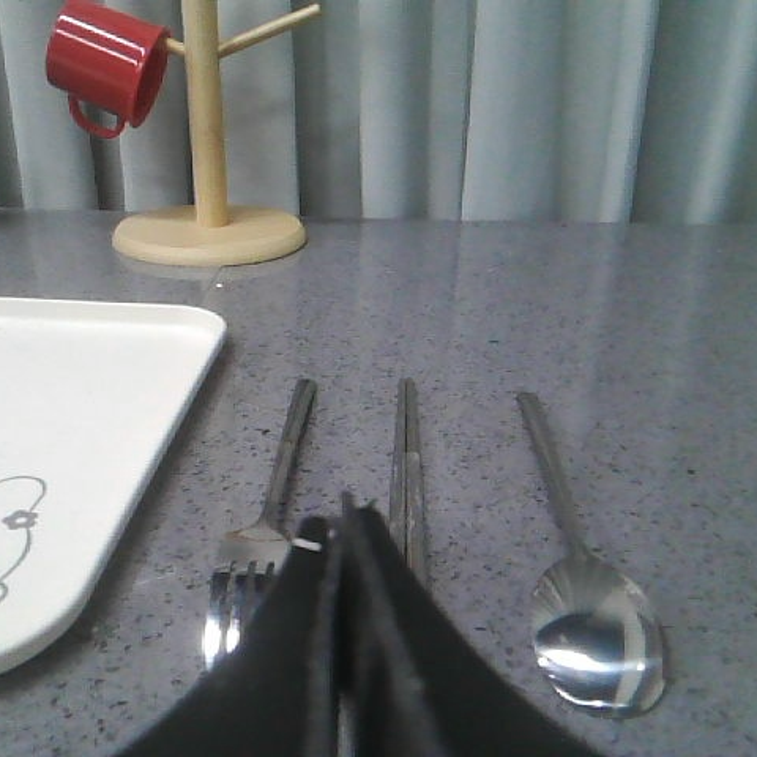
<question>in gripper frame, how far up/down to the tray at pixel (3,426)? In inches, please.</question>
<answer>Down by 2.9 in.</answer>
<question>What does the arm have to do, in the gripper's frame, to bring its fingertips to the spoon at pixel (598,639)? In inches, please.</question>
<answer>Right by 2.9 in, down by 3.3 in, forward by 3.4 in.</answer>
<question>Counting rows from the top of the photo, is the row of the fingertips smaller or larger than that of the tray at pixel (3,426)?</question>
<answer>Larger.</answer>
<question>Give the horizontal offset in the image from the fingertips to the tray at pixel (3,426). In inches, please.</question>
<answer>Left by 5.7 in.</answer>
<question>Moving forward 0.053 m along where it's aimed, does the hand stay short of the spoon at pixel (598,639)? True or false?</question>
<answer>True.</answer>
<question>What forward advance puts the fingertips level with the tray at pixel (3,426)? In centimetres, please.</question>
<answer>20.6 cm.</answer>
